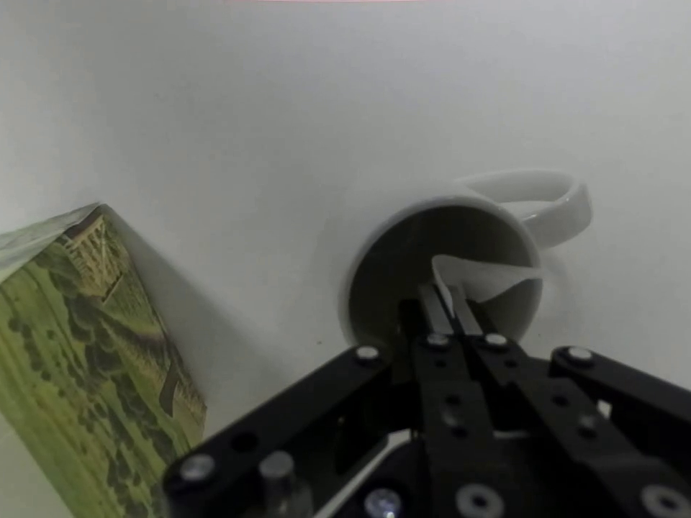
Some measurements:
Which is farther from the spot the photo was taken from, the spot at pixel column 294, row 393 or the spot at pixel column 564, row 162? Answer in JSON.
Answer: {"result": "spot at pixel column 564, row 162"}
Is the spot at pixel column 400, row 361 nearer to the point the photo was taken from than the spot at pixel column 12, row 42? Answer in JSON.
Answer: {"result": true}
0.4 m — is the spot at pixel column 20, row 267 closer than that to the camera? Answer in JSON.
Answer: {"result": true}
